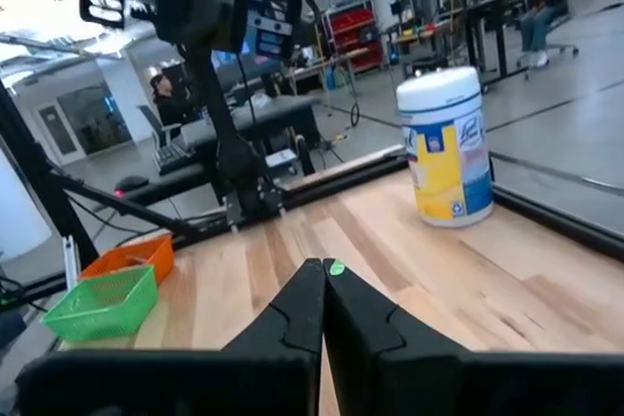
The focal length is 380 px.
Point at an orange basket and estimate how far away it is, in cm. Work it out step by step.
Position in the image: (160, 246)
Edges: (80, 278), (172, 258)
Apparent size = √((172 - 80)² + (278 - 258)²) = 94 px
Real size ≈ 16.9 cm
Depth = focal length · real size / apparent size = 380 · 16.9 / 94 = 68.3 cm
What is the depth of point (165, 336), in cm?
52.8
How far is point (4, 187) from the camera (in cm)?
396.9
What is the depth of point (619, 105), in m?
3.09
